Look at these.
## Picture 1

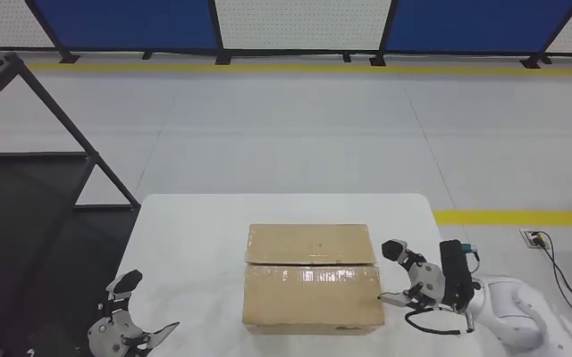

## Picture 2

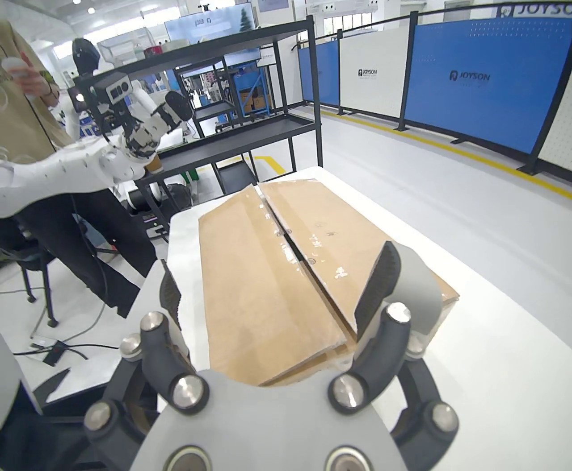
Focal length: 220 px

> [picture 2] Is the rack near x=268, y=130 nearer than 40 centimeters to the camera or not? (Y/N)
N.
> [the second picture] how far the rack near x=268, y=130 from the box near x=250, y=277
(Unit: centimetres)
81.6
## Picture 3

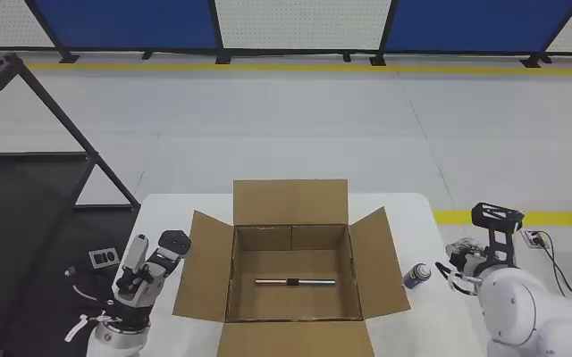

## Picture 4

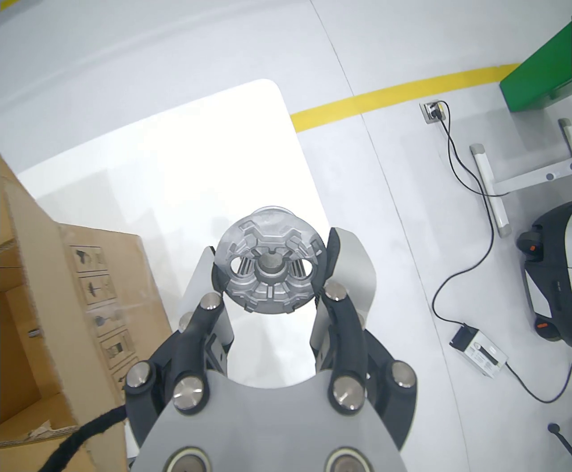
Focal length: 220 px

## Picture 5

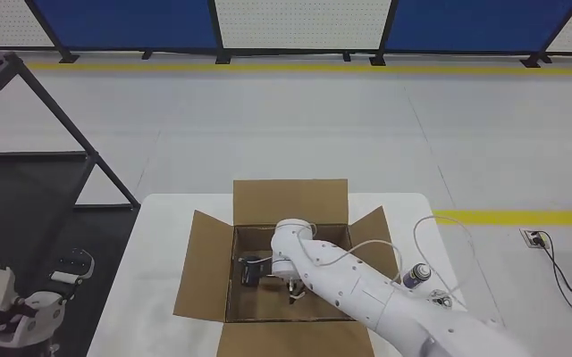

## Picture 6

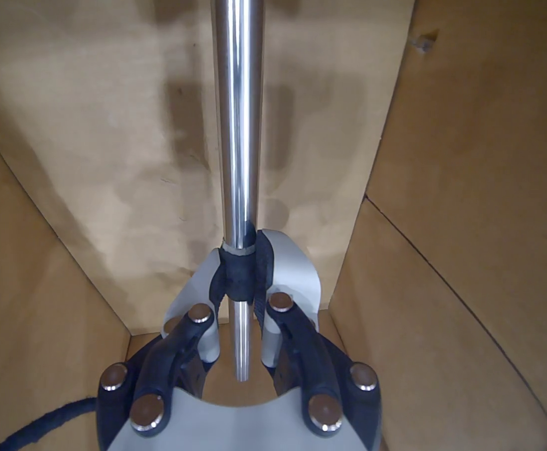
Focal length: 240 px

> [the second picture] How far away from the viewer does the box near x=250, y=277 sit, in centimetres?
24.1
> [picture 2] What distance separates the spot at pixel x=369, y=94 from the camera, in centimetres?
266.9
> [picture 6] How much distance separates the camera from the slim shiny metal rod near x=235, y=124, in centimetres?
8.6
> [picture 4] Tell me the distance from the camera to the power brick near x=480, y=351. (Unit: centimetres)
88.4
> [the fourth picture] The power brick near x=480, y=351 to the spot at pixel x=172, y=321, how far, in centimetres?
124.5
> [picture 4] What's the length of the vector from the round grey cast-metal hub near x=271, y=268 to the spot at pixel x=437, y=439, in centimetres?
139.3
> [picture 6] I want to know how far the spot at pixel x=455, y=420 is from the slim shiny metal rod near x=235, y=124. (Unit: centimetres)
16.3
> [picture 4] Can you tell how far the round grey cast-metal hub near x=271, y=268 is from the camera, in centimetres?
11.4
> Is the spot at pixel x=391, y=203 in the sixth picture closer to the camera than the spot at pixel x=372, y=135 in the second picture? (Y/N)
Y.
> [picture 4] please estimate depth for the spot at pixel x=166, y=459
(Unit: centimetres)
4.6
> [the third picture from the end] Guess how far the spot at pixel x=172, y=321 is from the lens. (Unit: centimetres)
37.5
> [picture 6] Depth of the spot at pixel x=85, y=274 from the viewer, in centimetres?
17.6
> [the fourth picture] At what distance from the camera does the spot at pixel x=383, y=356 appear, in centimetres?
7.4
